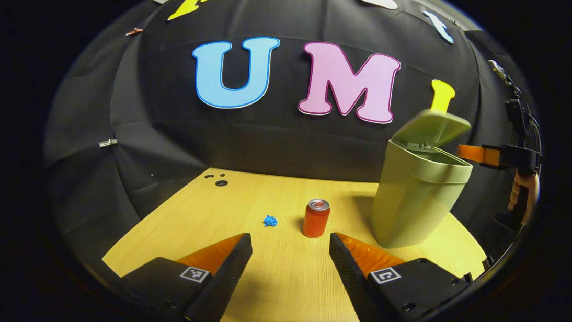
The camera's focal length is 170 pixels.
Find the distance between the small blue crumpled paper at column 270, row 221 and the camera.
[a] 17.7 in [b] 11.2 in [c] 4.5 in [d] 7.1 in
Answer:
[a] 17.7 in
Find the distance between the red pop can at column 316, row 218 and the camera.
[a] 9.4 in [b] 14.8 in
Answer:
[b] 14.8 in
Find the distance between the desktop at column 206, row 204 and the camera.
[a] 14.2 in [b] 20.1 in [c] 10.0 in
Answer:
[b] 20.1 in
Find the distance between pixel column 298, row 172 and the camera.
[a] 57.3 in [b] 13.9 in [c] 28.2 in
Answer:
[c] 28.2 in
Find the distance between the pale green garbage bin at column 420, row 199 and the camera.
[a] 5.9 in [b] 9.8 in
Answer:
[b] 9.8 in
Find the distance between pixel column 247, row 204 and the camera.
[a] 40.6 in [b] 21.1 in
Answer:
[b] 21.1 in
